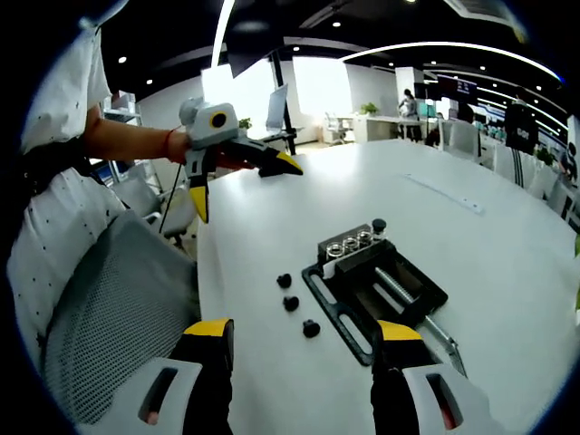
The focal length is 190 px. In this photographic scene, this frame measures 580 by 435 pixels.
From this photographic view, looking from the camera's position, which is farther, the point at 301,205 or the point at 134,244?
the point at 301,205

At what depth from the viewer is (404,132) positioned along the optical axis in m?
3.249

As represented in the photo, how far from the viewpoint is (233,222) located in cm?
40.1

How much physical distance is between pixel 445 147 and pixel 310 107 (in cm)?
357.5

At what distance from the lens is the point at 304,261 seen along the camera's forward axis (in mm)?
280

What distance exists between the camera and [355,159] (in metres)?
0.674

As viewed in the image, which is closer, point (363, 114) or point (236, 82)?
point (236, 82)

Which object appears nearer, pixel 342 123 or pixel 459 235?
pixel 459 235

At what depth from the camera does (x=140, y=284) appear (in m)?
0.184

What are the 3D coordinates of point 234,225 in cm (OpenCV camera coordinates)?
(-13.7, -1.4, 39.3)

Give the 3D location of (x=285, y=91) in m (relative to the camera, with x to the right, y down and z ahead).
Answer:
(-0.065, -0.654, 0.718)

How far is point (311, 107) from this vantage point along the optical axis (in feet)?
13.259

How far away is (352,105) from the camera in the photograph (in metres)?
4.317

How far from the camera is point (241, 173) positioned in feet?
2.298

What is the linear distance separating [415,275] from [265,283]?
205mm

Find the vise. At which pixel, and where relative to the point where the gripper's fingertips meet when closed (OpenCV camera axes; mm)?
(399, 292), offset (98, 0, 45)

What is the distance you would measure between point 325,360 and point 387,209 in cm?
31.0

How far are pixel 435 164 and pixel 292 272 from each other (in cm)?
71.4
